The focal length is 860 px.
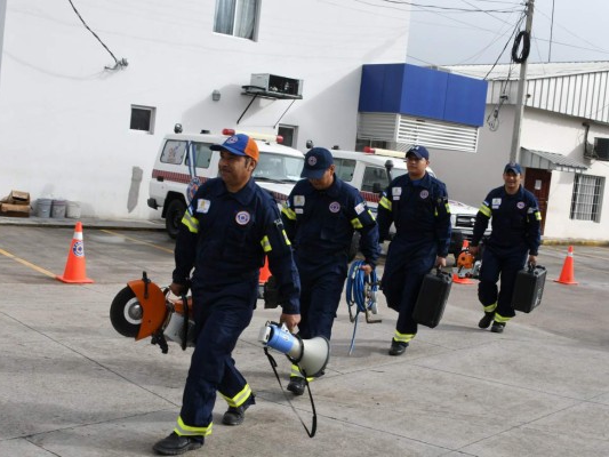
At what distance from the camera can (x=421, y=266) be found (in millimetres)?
8019

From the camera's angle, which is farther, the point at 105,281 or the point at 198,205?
the point at 105,281

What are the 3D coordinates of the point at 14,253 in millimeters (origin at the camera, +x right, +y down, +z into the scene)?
(-4352, 368, 12941)

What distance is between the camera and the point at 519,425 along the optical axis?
5.98 meters

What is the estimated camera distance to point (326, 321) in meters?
6.62

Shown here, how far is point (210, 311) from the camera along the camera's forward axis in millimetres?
5147

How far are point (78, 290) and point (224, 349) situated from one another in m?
5.60

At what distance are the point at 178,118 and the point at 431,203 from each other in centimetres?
1219

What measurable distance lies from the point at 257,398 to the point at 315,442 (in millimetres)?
1054

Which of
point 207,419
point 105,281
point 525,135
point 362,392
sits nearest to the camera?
point 207,419

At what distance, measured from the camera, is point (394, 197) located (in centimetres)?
814

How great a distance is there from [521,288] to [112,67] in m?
11.5

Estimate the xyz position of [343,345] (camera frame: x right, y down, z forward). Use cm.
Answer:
(38, 114, 839)

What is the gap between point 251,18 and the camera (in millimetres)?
20515

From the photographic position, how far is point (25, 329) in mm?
7606

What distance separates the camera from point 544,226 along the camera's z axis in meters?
26.8

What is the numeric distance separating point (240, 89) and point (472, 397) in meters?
14.5

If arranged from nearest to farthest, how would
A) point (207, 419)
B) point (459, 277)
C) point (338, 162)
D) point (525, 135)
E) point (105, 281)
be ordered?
1. point (207, 419)
2. point (105, 281)
3. point (459, 277)
4. point (338, 162)
5. point (525, 135)

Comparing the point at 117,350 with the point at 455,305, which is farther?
the point at 455,305

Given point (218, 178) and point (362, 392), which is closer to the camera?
point (218, 178)

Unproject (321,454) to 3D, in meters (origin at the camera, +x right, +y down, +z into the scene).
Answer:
(0.10, 1.34, 5.12)

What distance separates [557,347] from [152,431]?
5.15m

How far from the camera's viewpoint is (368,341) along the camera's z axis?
28.6 ft
